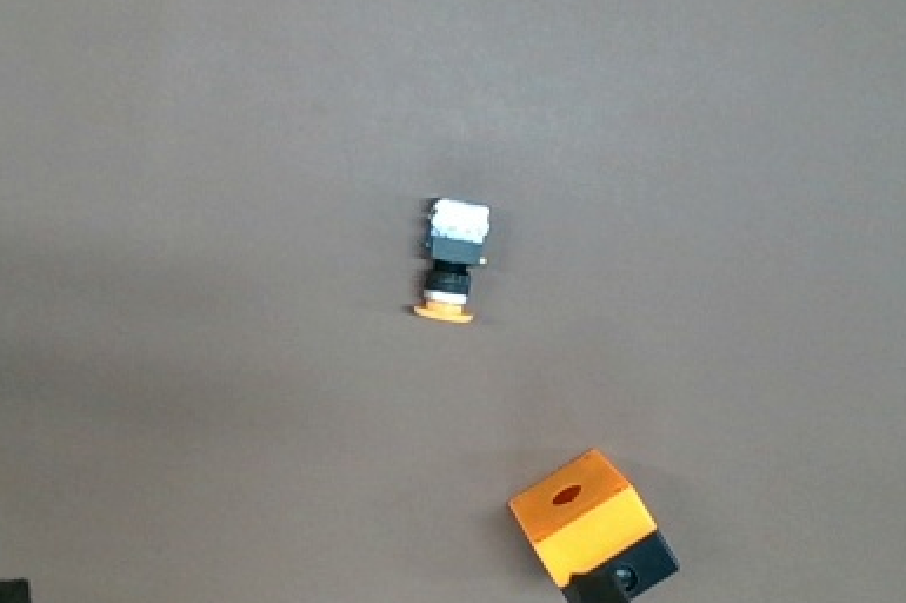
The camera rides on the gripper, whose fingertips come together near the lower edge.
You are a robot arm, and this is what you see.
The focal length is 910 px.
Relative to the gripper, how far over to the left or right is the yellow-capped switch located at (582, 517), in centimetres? 15.0 cm to the right
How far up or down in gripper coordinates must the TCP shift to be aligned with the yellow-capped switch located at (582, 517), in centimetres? 14.2 cm down
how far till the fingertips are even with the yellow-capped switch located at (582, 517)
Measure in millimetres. 378 mm
